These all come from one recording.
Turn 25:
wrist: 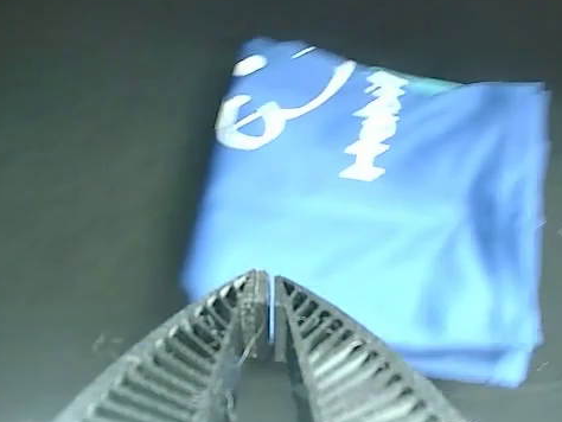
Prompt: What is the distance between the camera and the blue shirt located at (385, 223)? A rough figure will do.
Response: 0.28 metres

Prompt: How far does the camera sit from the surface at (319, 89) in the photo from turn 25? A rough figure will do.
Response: 0.30 metres

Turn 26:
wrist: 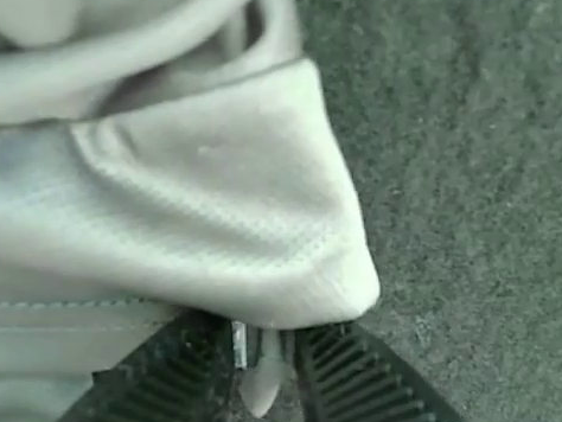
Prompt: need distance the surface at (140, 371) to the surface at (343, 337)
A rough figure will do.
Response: 0.04 metres

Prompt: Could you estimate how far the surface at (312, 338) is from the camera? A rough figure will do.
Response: 0.11 metres

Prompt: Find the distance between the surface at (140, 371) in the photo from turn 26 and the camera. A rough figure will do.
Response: 0.10 metres

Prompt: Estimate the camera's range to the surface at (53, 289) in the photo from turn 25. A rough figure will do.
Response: 0.30 metres

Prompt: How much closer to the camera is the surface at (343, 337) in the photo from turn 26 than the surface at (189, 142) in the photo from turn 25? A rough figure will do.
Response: 0.21 metres

